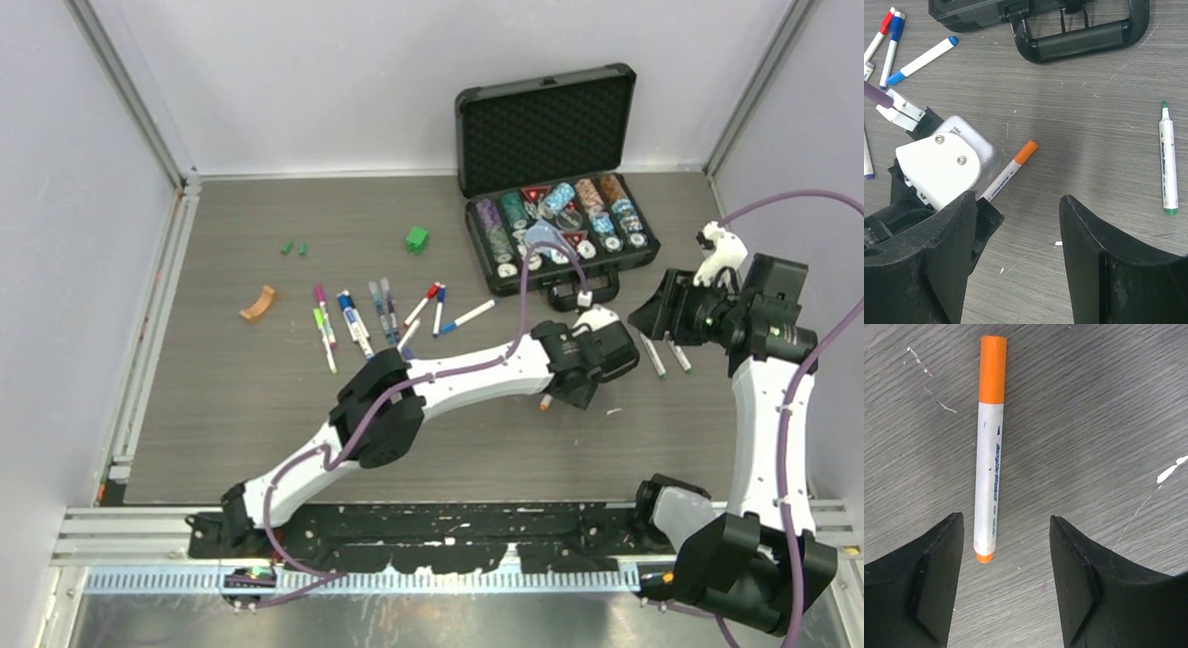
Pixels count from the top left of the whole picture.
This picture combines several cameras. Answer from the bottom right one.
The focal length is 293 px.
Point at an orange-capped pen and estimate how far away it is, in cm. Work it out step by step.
Position in the image: (988, 479)
Edge pixels: (976, 448), (1000, 449)
Size in the image = sqrt((1000 - 976)^2 + (449 - 448)^2) = 24 px
Physical size ≈ 1.3 cm
Depth = focal length * physical size / size in the image = 293 * 1.3 / 24 = 15.9 cm
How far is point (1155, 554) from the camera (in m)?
0.18
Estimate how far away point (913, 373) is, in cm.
14.7
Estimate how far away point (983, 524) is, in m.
0.17
